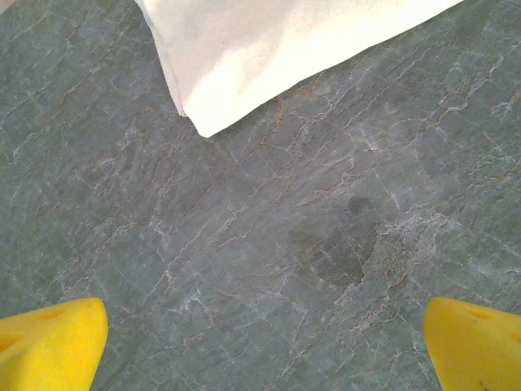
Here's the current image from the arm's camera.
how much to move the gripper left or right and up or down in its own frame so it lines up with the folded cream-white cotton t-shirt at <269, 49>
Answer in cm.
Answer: right: 0.3; up: 6.6
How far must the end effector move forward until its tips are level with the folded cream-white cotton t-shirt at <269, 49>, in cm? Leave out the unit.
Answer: 17.0
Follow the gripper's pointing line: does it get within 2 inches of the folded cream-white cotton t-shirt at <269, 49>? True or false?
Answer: False
